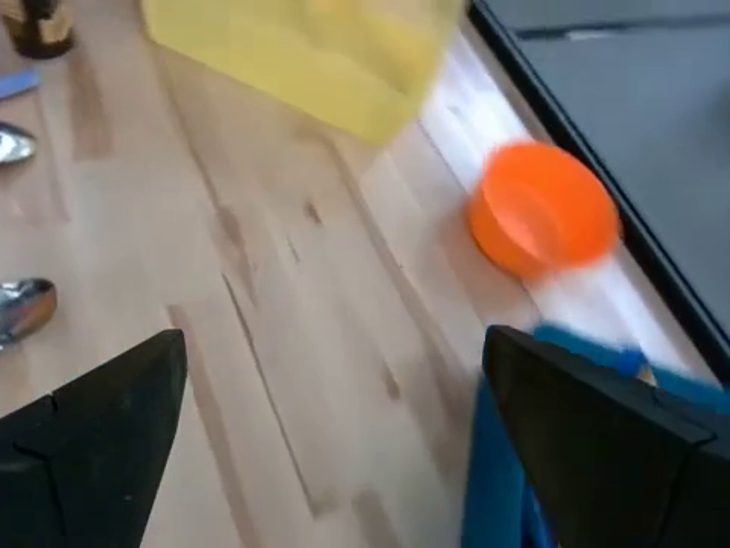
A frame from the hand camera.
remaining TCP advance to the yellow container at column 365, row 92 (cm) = 31.6
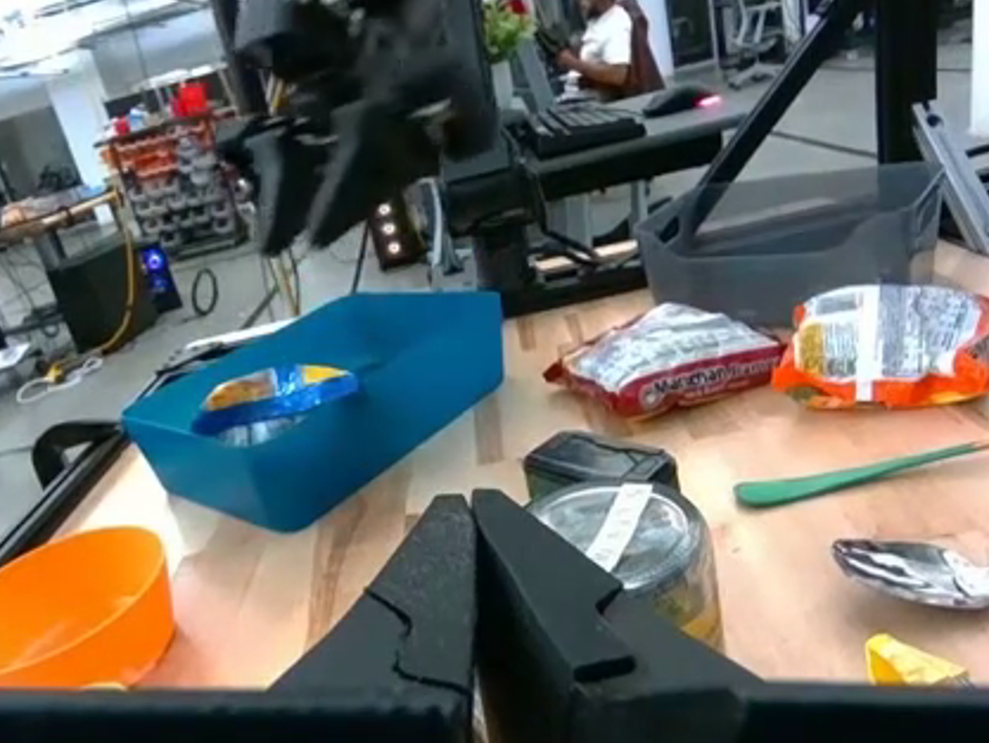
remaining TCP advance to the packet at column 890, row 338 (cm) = 32.0
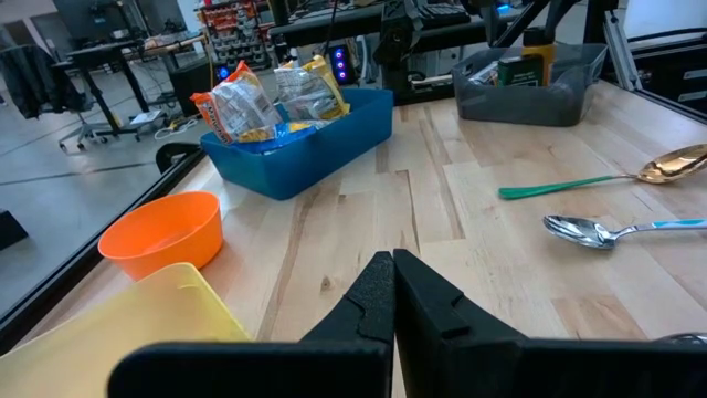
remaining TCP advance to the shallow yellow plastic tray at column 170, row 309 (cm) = 12.2
